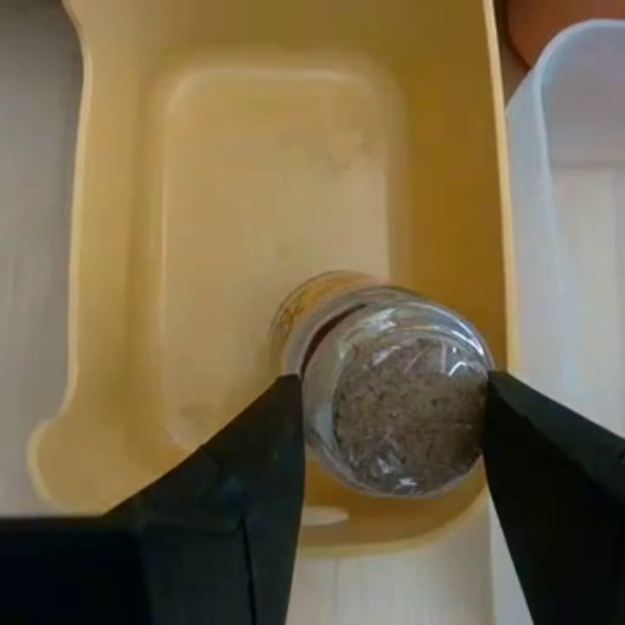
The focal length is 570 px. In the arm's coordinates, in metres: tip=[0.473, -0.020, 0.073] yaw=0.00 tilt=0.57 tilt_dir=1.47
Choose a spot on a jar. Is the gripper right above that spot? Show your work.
Jar: at (389, 356)
Going straight down, the gripper lands at: (385, 410)
Offset right in the picture: about -0.001 m
Offset up in the picture: about 0.009 m
Picture right, in the arm's axes = (cos(yaw), sin(yaw)) = (cos(0.00), sin(0.00)) = (1.000, 0.000)
Picture up, in the arm's axes = (-sin(yaw), cos(yaw)) = (0.000, 1.000)
Move = offset right * picture right + offset up * picture up = -0.001 * (1.000, 0.000) + 0.009 * (0.000, 1.000) = (-0.001, 0.009) m
Goal = tip + move = (0.473, -0.020) + (-0.001, 0.009) = (0.472, -0.011) m
Distance to move = sqrt((-0.001)^2 + 0.009^2) = 0.009 m
Lined up (within 0.02 m)? 0.009 < 0.02, so yes
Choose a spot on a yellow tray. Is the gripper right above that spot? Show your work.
Yellow tray: at (292, 139)
Going straight down, the gripper lands at: (385, 410)
Offset right in the picture: about -0.020 m
Offset up in the picture: about 0.092 m
Picture right, in the arm's axes = (cos(yaw), sin(yaw)) = (cos(0.00), sin(0.00)) = (1.000, 0.000)
Picture up, in the arm's axes = (-sin(yaw), cos(yaw)) = (0.000, 1.000)
Move = offset right * picture right + offset up * picture up = -0.020 * (1.000, 0.000) + 0.092 * (0.000, 1.000) = (-0.020, 0.092) m
Goal = tip + move = (0.473, -0.020) + (-0.020, 0.092) = (0.453, 0.072) m
Distance to move = sqrt((-0.020)^2 + 0.092^2) = 0.094 m
Lined up (within 0.02 m)? 0.094 >= 0.02, so no
